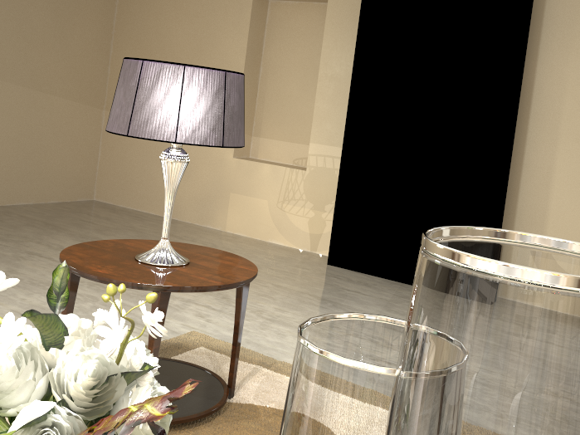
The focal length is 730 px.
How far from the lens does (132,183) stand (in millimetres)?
6605

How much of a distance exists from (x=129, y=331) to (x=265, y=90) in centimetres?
509

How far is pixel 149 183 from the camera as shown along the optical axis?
6.50 metres

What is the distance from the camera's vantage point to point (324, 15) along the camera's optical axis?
5745 millimetres

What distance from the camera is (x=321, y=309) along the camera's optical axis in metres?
4.15

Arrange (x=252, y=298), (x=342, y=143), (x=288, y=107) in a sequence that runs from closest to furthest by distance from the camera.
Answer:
(x=252, y=298), (x=342, y=143), (x=288, y=107)

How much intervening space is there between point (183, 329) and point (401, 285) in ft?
6.19

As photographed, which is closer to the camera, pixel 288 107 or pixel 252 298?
pixel 252 298

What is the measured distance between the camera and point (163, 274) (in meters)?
2.43

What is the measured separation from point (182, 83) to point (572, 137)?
314 cm

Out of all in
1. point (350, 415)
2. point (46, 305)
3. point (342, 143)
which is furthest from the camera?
point (342, 143)

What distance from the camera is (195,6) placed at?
612 centimetres

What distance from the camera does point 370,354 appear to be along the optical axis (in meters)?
1.11

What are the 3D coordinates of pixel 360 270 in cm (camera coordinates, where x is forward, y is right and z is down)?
(517, 49, 36)

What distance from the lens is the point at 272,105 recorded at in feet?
19.9

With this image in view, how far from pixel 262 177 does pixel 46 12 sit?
2.23 m

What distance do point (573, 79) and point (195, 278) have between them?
10.5 ft

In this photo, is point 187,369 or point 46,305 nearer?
point 187,369

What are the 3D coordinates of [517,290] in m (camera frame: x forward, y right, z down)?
(0.63, 0.20, 0.06)

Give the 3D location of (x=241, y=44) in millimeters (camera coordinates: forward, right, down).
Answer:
(5904, -401, -1406)

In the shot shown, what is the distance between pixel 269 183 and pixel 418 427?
17.0 feet

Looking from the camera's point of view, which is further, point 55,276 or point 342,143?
point 342,143

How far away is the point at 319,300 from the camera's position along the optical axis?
14.2 ft
